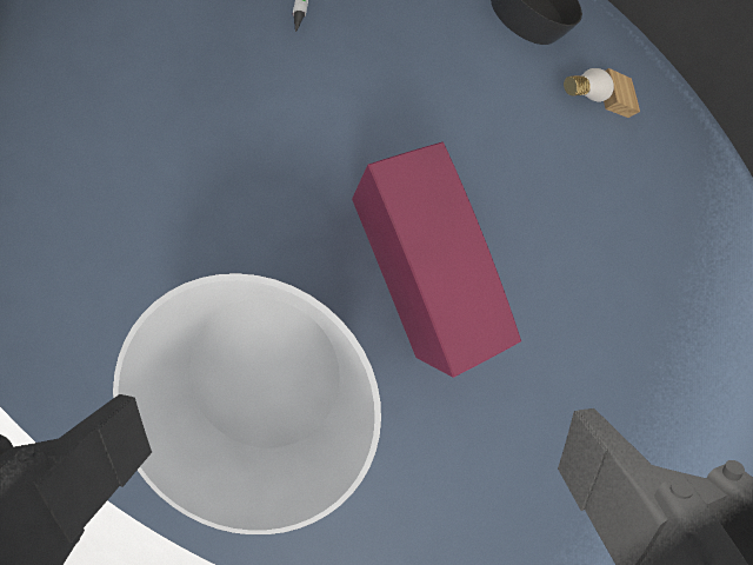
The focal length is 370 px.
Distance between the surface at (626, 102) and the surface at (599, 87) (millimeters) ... 43 mm
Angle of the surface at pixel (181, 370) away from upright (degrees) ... 10°
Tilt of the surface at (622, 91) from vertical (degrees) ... 90°
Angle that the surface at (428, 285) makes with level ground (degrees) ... 0°
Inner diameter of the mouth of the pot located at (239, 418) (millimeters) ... 106 mm
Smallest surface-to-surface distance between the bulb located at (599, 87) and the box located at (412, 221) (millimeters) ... 162 mm
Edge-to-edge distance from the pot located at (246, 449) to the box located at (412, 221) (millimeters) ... 35 mm
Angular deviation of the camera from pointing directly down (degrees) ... 11°
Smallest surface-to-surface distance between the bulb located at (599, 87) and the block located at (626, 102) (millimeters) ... 6 mm
